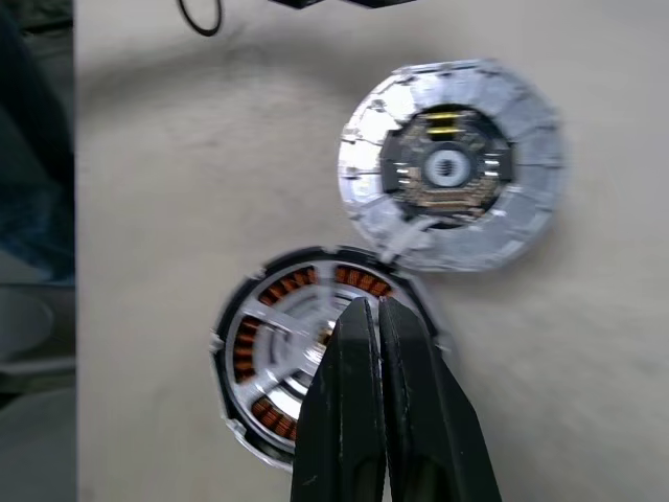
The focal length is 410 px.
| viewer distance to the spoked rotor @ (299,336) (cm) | 14.9 |
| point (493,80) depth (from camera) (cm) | 15.2 |
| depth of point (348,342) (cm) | 7.8 |
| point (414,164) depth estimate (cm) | 16.0 |
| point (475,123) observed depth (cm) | 15.6 |
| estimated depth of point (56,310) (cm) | 36.9 |
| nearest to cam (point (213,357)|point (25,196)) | point (213,357) |
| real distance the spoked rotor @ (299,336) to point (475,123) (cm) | 10.3 |
